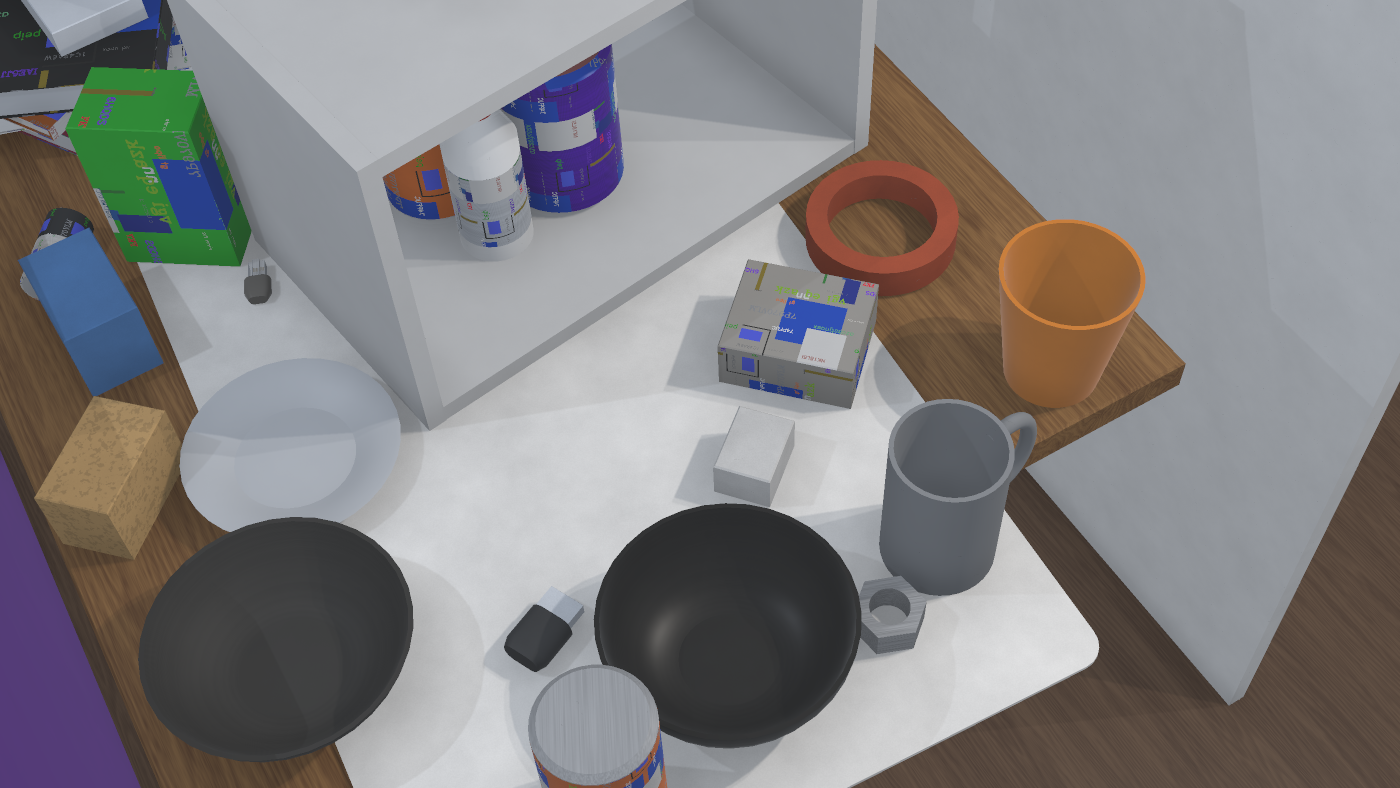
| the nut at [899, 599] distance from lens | 1017 millimeters |
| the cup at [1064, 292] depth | 1118 millimeters |
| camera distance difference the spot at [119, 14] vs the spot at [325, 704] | 223 millimeters |
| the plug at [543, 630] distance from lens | 1005 millimeters |
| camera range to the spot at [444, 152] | 1113 millimeters |
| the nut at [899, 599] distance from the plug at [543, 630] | 212 millimeters |
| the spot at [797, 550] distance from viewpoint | 1011 millimeters |
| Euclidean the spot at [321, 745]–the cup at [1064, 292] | 547 millimeters |
